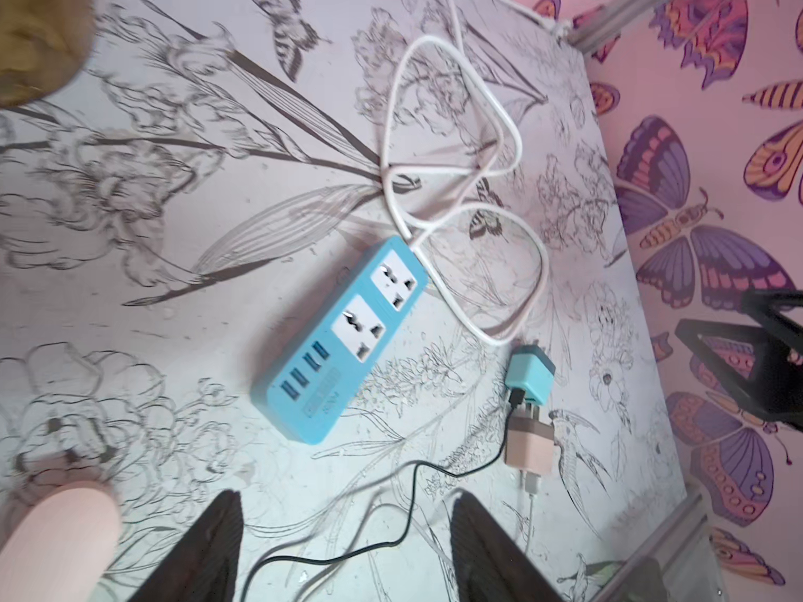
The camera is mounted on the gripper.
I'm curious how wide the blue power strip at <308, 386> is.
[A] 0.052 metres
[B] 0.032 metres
[A] 0.052 metres
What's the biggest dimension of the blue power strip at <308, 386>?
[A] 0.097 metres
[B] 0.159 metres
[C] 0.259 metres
[B] 0.159 metres
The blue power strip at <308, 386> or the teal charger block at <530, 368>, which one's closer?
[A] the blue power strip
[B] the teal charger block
[A] the blue power strip
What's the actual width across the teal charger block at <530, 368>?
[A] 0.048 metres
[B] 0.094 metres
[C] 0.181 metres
[A] 0.048 metres
